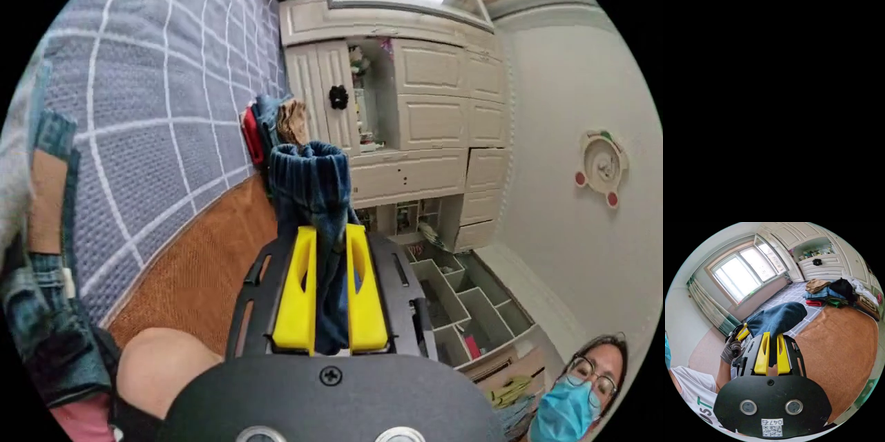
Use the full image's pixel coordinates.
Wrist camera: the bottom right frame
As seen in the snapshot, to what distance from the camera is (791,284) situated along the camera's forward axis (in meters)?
1.60

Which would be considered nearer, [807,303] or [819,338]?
[819,338]

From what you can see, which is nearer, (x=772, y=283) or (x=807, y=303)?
(x=807, y=303)

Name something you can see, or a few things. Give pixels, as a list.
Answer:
- orange mat (839,341)
- window (740,274)
- blue jeans (779,315)

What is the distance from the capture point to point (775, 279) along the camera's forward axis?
1531mm

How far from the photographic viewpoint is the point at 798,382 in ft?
0.14

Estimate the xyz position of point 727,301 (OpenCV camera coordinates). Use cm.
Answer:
(-125.8, -81.9, 129.7)

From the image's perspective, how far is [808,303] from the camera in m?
0.68

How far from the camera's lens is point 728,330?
1.40m

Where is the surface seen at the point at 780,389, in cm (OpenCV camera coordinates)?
(0.4, 4.5, 4.0)

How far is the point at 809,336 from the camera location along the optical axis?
0.46 meters

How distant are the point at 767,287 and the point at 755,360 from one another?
6.606 feet

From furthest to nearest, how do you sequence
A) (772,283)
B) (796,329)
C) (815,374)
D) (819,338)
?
(772,283)
(796,329)
(819,338)
(815,374)

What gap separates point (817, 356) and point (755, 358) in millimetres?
410

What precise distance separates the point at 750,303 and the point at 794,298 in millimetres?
1201

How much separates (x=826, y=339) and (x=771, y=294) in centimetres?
185.4

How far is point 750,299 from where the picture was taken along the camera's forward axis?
153.8cm

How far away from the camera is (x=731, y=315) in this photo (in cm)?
135.8
